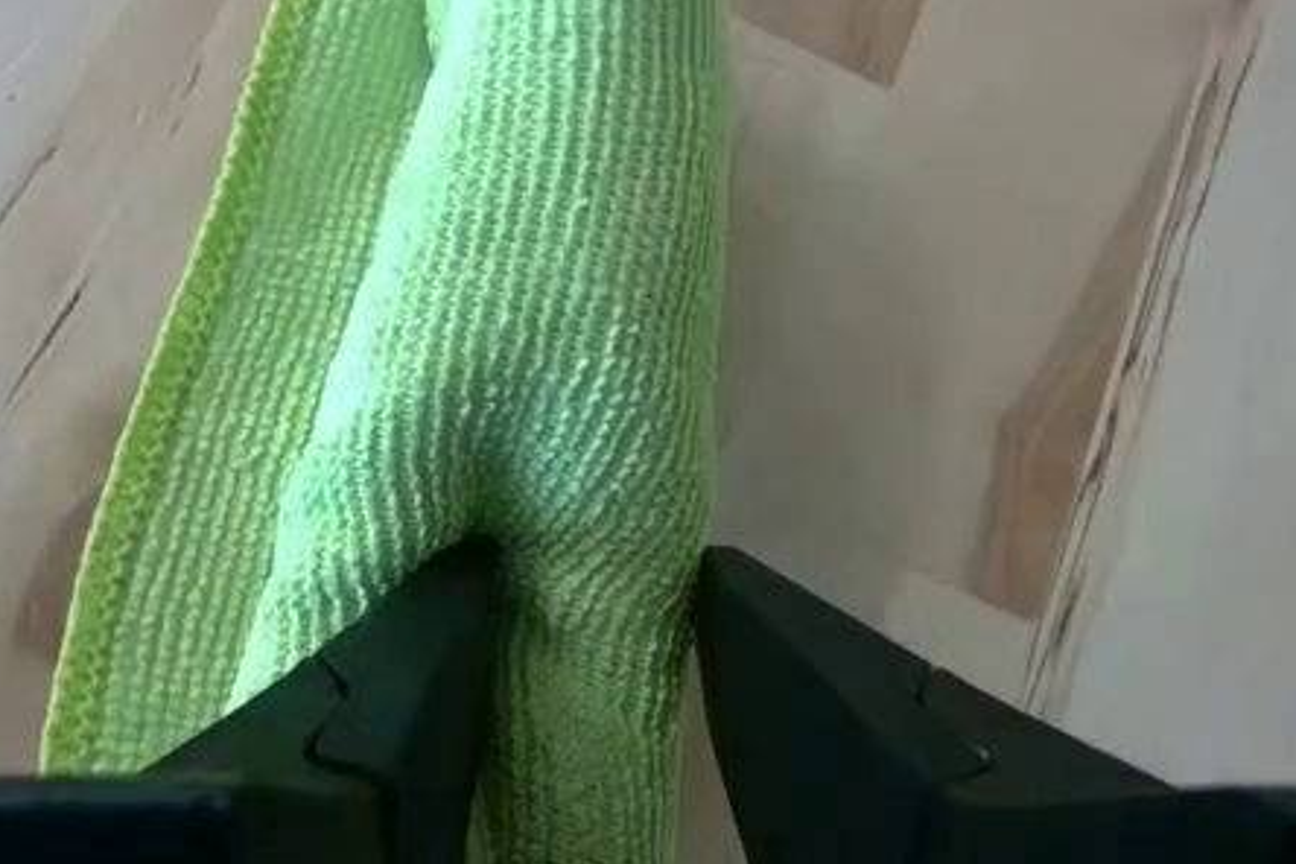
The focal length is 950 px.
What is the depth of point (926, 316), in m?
0.107
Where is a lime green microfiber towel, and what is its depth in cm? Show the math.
Pixel: (436, 363)
Edges: (147, 375), (711, 429)
Size in the image = √((711 - 147)² + (429 - 375)²) = 567 px
Real size ≈ 5.8 cm
Depth = focal length × real size / size in the image = 950 × 5.8 / 567 = 9.7 cm
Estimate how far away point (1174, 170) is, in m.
0.113
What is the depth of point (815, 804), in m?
0.075
